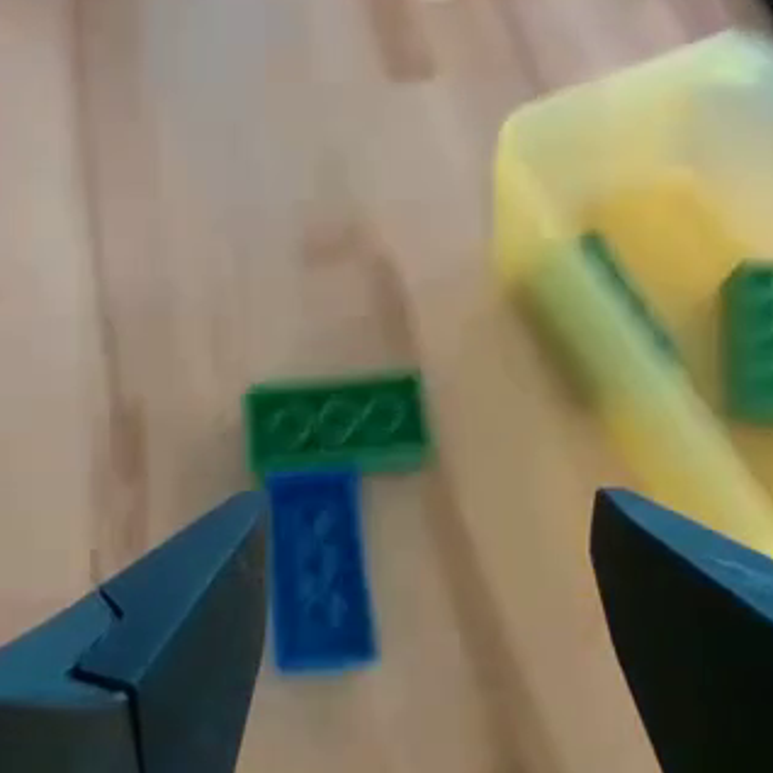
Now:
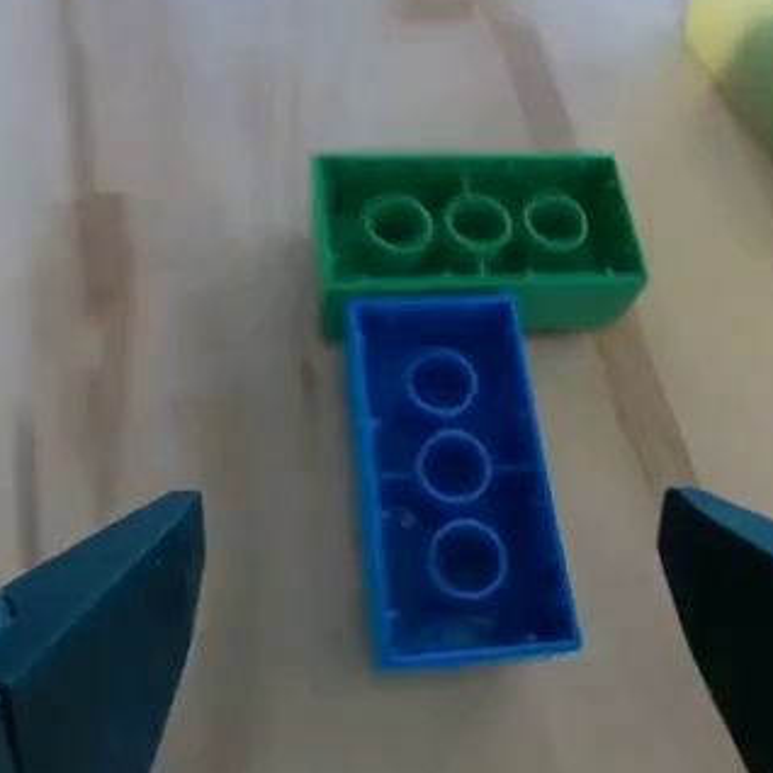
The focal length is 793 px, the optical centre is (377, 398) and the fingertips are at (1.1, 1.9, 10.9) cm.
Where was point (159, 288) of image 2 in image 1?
[162, 460]
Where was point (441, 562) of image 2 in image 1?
[310, 617]
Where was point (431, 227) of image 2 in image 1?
[311, 423]
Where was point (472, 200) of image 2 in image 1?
[337, 404]
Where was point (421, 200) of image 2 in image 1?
[307, 406]
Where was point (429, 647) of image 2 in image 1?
[301, 662]
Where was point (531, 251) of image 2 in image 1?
[369, 432]
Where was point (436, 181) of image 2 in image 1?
[315, 393]
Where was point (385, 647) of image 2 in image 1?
[281, 662]
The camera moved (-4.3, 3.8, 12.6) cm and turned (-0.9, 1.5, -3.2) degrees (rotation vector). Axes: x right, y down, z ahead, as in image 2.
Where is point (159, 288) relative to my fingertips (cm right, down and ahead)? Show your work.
Match in image 1: (162, 460)
Lens distortion: small
Corrected for the turn = (162, 460) rotated by (0.9, -1.5, 3.2) degrees = (137, 435)
Shift in y = 435 - 288 = 147 px
Pixels from centre = 435 - 398 = 37 px
Depth = (focal length * move down - pixels from centre * move ahead) / shift = (793 * 3.8 - 37 * 12.6) / 147 = (3013.4 - 466.2) / 147 = 2547.2 / 147 = 17.3 cm
Right of the camera = (x - centre x) * depth / focal length = (159 - 377) * 17.3 / 793 = -4.8 cm
Down from the camera = (y - centre y) * depth / focal length = (288 - 398) * 17.3 / 793 = -2.4 cm
Offset = (right, down, depth) - fingertips = (-4.8, -2.4, 17.3) - (1.1, 1.9, 10.9) = (-5.9, -4.3, 6.4) cm
Between the fingers? no
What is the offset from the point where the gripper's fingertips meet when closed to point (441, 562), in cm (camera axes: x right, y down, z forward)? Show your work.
Match in image 1: (310, 617)
Lens distortion: small
Corrected for the turn = (310, 617) rotated by (0.9, -1.5, 3.2) degrees = (278, 600)
Shift in x = 278 - 441 = -163 px
Pixels from centre = 278 - 377 = -99 px
Depth = (focal length * move right - pixels from centre * move ahead) / shift = (793 * (-4.3) - (-99) * 12.6) / (-163) = (-3409.9 - (-1247.4)) / (-163) = -2162.5 / (-163) = 13.3 cm
Right of the camera = (x - centre x) * depth / focal length = (441 - 377) * 13.3 / 793 = 1.1 cm
Down from the camera = (y - centre y) * depth / focal length = (562 - 398) * 13.3 / 793 = 2.8 cm
Offset = (right, down, depth) - fingertips = (1.1, 2.8, 13.3) - (1.1, 1.9, 10.9) = (0.0, 0.9, 2.4) cm
Between the fingers? no
